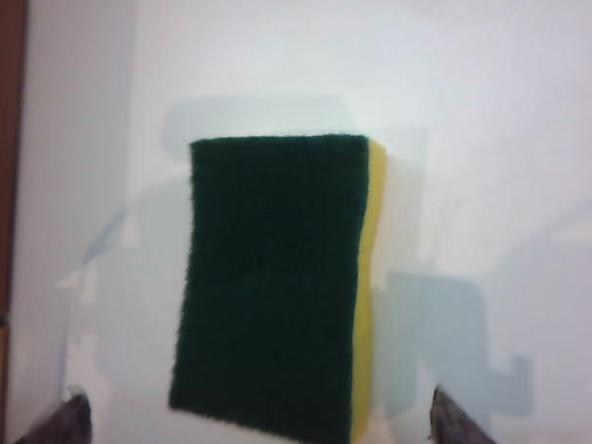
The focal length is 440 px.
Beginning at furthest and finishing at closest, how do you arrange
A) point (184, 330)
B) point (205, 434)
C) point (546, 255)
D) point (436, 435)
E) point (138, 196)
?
point (138, 196)
point (205, 434)
point (184, 330)
point (546, 255)
point (436, 435)

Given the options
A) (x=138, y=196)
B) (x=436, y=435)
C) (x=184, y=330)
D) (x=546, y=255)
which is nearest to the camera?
(x=436, y=435)

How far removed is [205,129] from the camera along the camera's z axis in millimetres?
209

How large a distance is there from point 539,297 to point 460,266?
27 mm

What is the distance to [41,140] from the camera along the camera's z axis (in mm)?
251

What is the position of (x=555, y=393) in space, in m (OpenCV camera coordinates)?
(0.088, 0.058, 0.148)

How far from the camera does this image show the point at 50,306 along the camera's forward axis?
240 mm

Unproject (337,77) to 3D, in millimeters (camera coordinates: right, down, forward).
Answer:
(18, -61, 185)

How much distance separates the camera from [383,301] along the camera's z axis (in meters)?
0.17

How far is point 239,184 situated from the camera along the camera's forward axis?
0.17 meters

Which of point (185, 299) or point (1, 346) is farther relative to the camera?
point (1, 346)

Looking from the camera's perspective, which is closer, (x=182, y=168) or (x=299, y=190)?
(x=299, y=190)

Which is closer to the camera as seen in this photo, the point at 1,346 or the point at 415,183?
the point at 415,183

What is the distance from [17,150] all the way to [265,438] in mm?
204

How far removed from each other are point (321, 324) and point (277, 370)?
0.02m

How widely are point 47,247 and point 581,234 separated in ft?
0.82

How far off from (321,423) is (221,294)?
58 mm

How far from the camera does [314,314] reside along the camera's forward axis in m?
0.15

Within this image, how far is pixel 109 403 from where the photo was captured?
8.71 inches

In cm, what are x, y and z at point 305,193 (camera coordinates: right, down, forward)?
(0.3, -1.0, 15.6)

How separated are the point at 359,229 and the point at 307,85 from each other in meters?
0.07

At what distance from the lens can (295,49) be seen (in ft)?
0.64

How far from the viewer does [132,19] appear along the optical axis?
0.23 meters
